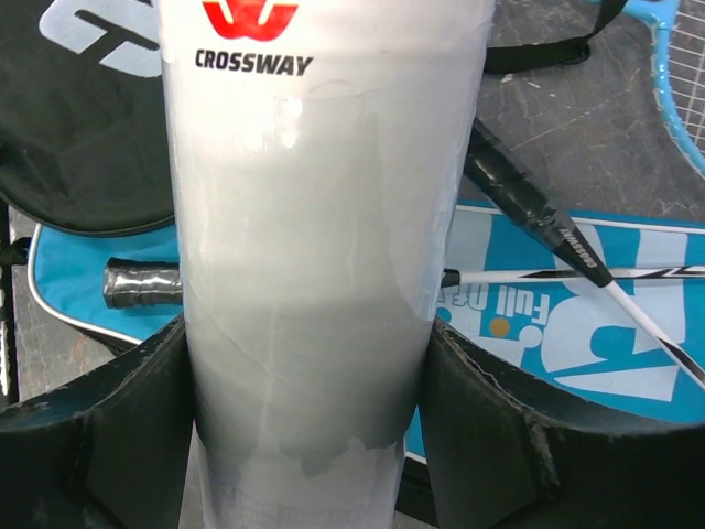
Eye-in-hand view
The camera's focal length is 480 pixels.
Which side edge of the image, left or right, would the grey racket handle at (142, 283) reach first if pushed sideways along the shortest route out? -> left
Would the centre of the photo get closer to the grey racket handle if the grey racket handle were nudged slightly leftward? -> no
In a left-to-right scan of the image, is the black cover at (35, 76) met after or before the midpoint? -> before
